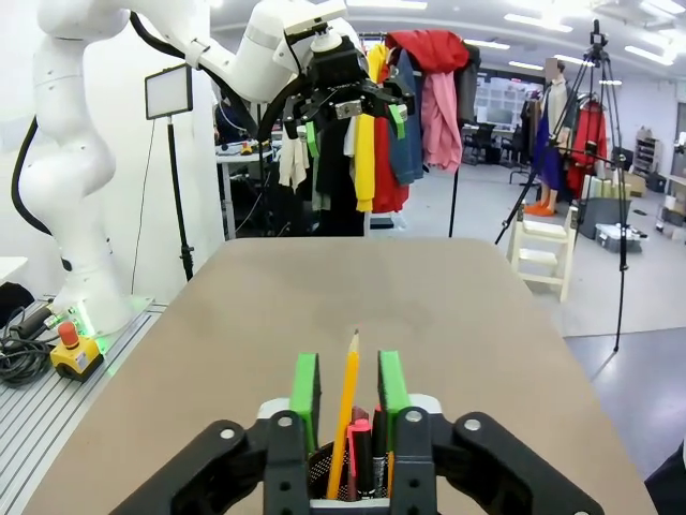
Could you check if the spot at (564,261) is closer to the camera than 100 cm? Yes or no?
no
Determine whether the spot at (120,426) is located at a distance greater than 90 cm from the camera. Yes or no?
no
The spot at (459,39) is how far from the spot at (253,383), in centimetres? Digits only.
182.8
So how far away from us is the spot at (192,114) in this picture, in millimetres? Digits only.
1521
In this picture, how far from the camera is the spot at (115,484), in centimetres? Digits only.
28.5
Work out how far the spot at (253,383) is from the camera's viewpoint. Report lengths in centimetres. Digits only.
43.3
